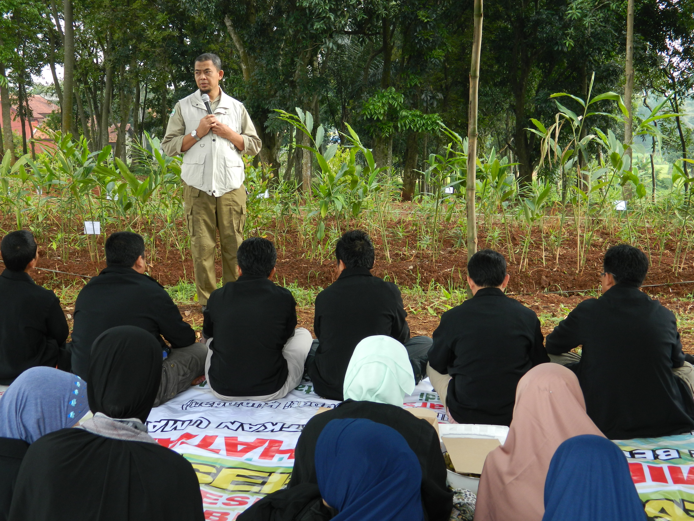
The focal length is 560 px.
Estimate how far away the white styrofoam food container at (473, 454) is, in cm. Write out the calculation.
Edges: (475, 424), (475, 493)
True size ≈ 24.3 cm
Size in the image = 493 - 424 = 69 px
Depth = focal length * true size / size in the image = 560 * 24.3 / 69 = 197.2 cm
